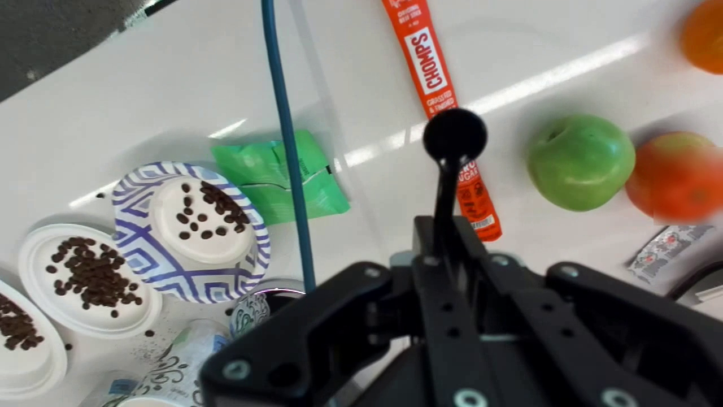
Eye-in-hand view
**From a fixed spot the same distance from both, which of the blue-and-white patterned paper bowl located at (207, 270) or the green apple would need more zoom to fill the frame? Return JSON.**
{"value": "the green apple"}

**On which side should I place a label so it stays clear of the blue-and-white patterned paper bowl located at (207, 270), left or right? Return JSON.**
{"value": "right"}

**Standing equally far from each, which of the blue-and-white patterned paper bowl located at (207, 270) or the green apple would call for the shorter focal length to fill the shot? Return JSON.**
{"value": "the blue-and-white patterned paper bowl"}

**The green apple would end up on which side, left or right, if the picture were turned through 360°? Return JSON.**
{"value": "right"}

**Is the left half of the image free of the green apple? Return JSON.**
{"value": "yes"}

